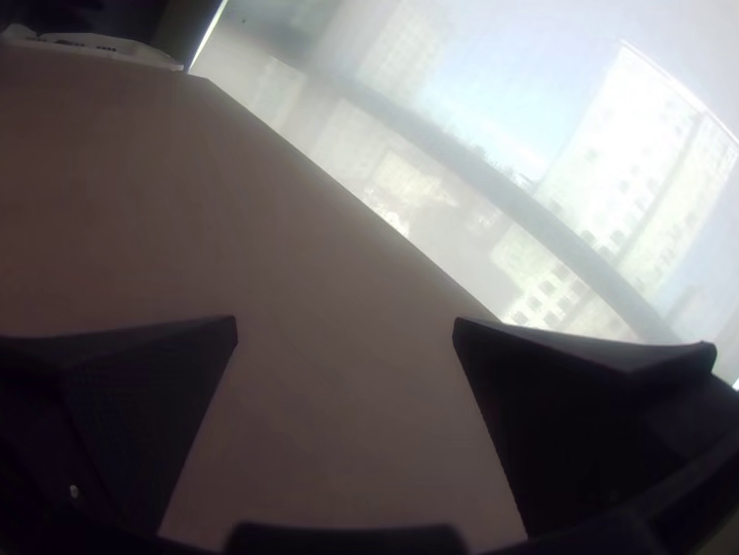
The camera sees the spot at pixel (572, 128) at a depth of 52.8 cm.
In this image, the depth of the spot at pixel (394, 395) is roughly 28.5 cm.
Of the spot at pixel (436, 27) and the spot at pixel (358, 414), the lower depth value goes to the spot at pixel (358, 414).
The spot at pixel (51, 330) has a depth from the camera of 14.3 cm.
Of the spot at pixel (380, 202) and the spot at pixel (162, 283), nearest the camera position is the spot at pixel (162, 283).
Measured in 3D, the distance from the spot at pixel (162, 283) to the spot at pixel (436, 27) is 71.4 cm.
